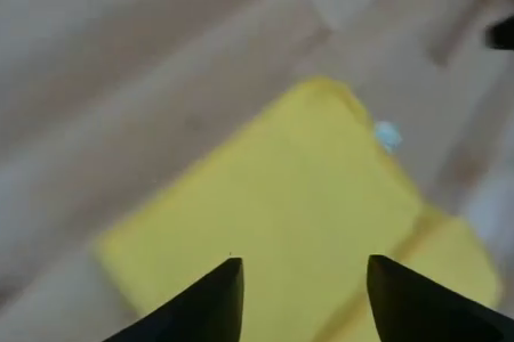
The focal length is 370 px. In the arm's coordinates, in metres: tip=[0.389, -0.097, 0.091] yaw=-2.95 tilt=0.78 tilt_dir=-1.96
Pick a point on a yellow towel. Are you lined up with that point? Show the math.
Yellow towel: at (297, 201)
Going straight down, the gripper lands at: (202, 292)
Error right in the image ≈ 0.056 m
Error up in the image ≈ 0.055 m
Image right, in the arm's axes = (cos(yaw), sin(yaw)) = (cos(-2.95), sin(-2.95)) = (-0.982, -0.190)
Image up, in the arm's axes = (-sin(yaw), cos(yaw)) = (0.190, -0.982)
Move = error right × image right + error up × image up = 0.056 × (-0.982, -0.190) + 0.055 × (0.190, -0.982) = (-0.045, -0.065) m
New position = tip + move = (0.389, -0.097) + (-0.045, -0.065) = (0.344, -0.162) m
Length of the move = √((-0.045)² + (-0.065)²) = 0.079 m
Lined up (within 0.02 m)? 0.079 ≥ 0.02, so no
